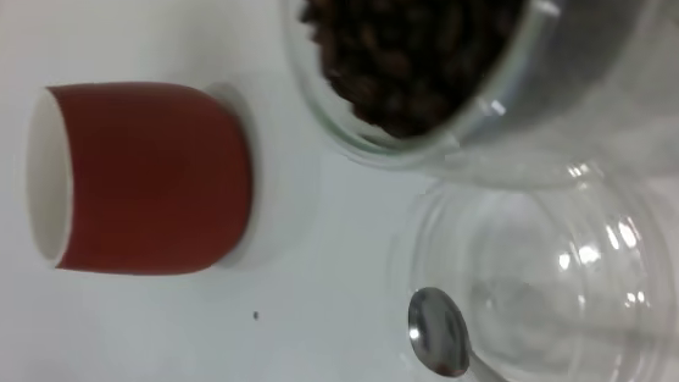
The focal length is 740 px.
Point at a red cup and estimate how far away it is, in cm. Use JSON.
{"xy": [138, 167], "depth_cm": 31.8}
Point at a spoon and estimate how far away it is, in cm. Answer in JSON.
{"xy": [439, 337], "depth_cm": 20.5}
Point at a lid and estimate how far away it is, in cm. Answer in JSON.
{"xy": [558, 277], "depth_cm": 21.7}
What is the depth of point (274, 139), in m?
0.339
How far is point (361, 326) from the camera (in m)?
0.296
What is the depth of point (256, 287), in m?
0.362
